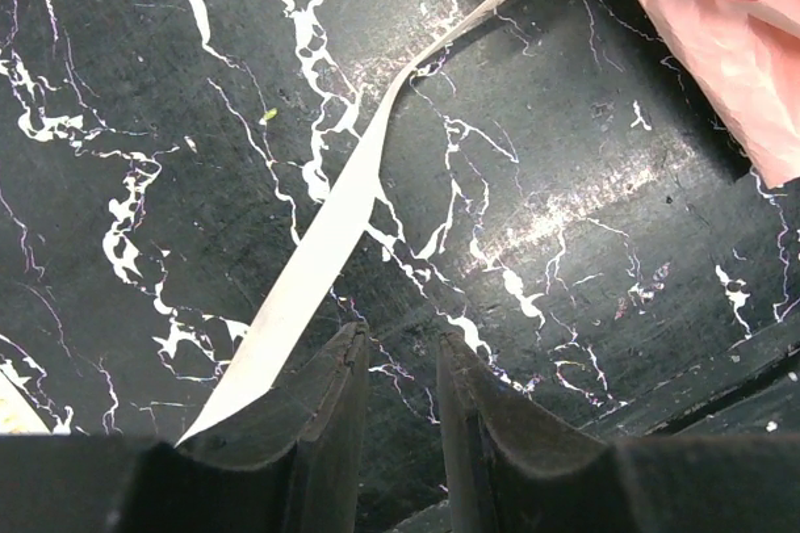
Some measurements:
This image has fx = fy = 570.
What lateral offset separates the paper at x=792, y=51 from the gripper's fingertips?
Options: right by 15.9 cm | left by 15.9 cm
Answer:
right by 15.9 cm
From the tips of the fingers, how far forward along the approach axis is the beige ribbon at x=335, y=231?
Options: 21.7 cm | 6.1 cm | 40.9 cm | 11.5 cm
Answer:
11.5 cm
Approach-axis distance from fingertips to the paper at x=792, y=51, please.
Options: 6.2 cm | 1.3 cm | 13.4 cm | 2.9 cm
Answer:
13.4 cm
Which direction and how far sideways to align the fingertips with the beige ribbon at x=335, y=231?
Options: right by 3.4 cm | left by 3.4 cm
Answer:
left by 3.4 cm
